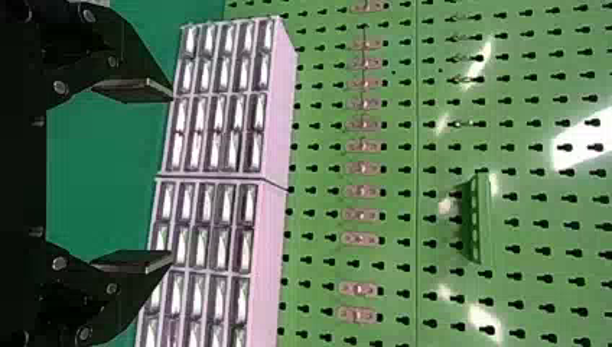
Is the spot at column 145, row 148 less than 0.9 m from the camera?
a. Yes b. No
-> a. Yes
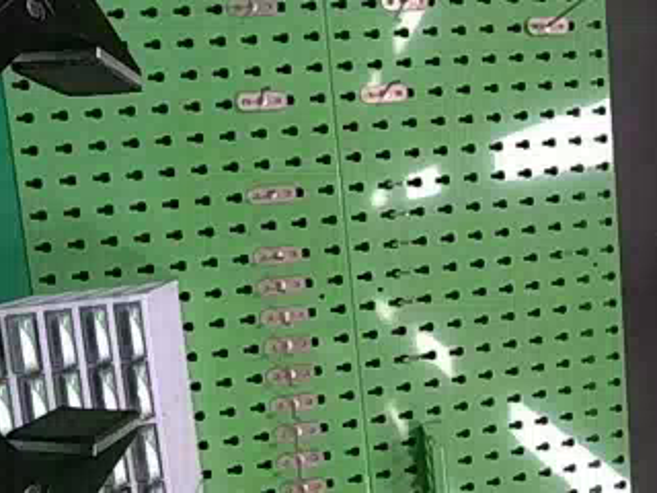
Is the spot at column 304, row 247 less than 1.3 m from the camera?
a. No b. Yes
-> b. Yes
